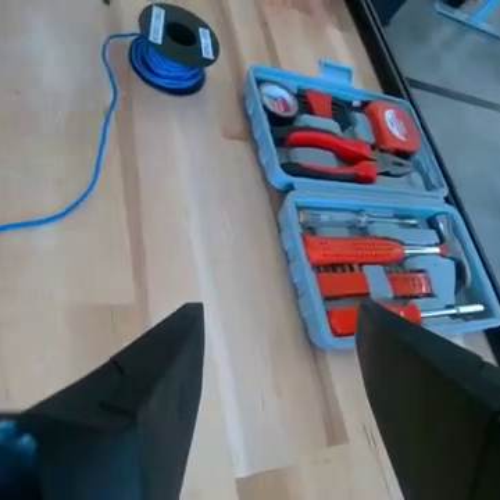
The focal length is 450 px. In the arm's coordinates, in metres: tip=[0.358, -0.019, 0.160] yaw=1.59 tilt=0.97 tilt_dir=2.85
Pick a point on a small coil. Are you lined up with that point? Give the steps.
Small coil: pixel (170, 40)
Going straight down, the gripper lands at: (136, 430)
Offset right in the picture ≈ -0.018 m, ignoring height (the point only appears right of the landing spot because of the viewpoint)
Offset up in the picture ≈ 0.271 m
Picture right, in the arm's axes = (cos(yaw), sin(yaw)) = (cos(1.59), sin(1.59)) = (-0.019, 1.000)
Picture up, in the arm's axes = (-sin(yaw), cos(yaw)) = (-1.000, -0.019)
Move = offset right * picture right + offset up * picture up = -0.018 * (-0.019, 1.000) + 0.271 * (-1.000, -0.019) = (-0.271, -0.023) m
Target = tip + move = (0.358, -0.019) + (-0.271, -0.023) = (0.087, -0.042) m
Length of the move = sqrt((-0.271)^2 + (-0.023)^2) = 0.272 m
Lined up (within 0.02 m)? 0.272 >= 0.02, so no
